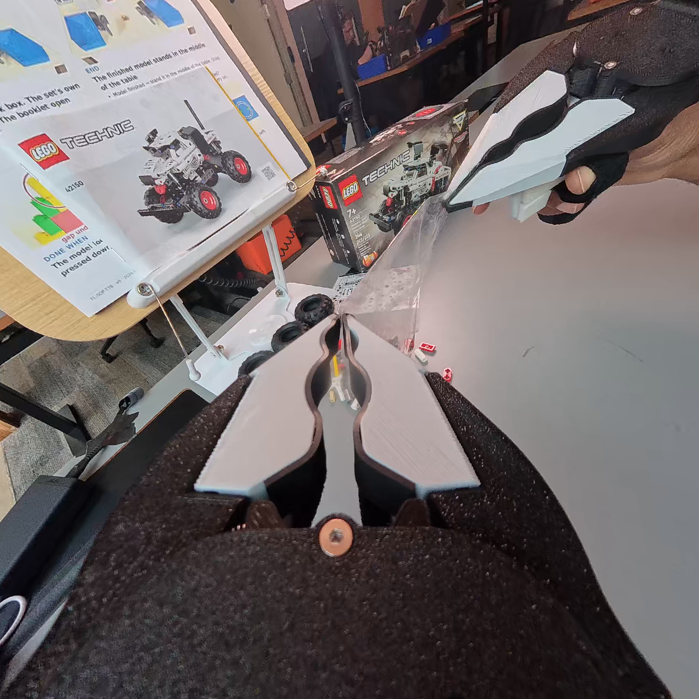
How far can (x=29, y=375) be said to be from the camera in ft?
7.332

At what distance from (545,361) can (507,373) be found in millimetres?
36

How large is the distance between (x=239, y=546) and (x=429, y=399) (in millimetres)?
60

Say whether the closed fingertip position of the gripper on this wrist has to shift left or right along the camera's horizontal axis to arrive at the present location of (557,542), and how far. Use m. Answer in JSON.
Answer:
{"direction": "right", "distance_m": 0.039}

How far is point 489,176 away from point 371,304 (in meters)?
0.108

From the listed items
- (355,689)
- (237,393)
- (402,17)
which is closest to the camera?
(355,689)

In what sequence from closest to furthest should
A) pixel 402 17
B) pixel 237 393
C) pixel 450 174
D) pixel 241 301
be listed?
pixel 237 393, pixel 450 174, pixel 241 301, pixel 402 17

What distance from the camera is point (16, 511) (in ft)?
1.028

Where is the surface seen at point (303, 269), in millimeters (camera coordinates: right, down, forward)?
(-85, -150, 548)

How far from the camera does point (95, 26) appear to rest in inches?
9.93

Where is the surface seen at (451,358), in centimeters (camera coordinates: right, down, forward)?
(10.7, 1.0, 30.7)

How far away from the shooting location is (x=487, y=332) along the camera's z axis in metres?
0.316

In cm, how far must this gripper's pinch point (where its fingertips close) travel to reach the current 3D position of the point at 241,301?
195.7

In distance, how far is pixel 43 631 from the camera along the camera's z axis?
24.7 cm

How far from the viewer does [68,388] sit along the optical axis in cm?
192.4

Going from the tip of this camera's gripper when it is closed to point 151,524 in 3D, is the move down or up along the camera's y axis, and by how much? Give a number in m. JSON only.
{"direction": "down", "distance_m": 0.048}

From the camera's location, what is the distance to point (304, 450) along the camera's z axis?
0.072 m

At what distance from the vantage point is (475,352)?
30.4 cm

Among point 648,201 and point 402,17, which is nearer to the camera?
point 648,201

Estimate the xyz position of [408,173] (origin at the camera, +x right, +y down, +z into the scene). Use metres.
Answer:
(0.087, -0.259, 0.432)

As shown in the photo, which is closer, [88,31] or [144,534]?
[144,534]

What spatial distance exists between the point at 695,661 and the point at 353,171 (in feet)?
1.590

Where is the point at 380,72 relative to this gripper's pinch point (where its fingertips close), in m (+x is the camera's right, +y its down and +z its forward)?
(0.269, -2.381, 2.385)

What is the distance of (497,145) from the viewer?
181 millimetres

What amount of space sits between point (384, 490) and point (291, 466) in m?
0.024

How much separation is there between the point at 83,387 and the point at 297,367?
2.467 metres

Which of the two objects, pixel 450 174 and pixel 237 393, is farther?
pixel 450 174
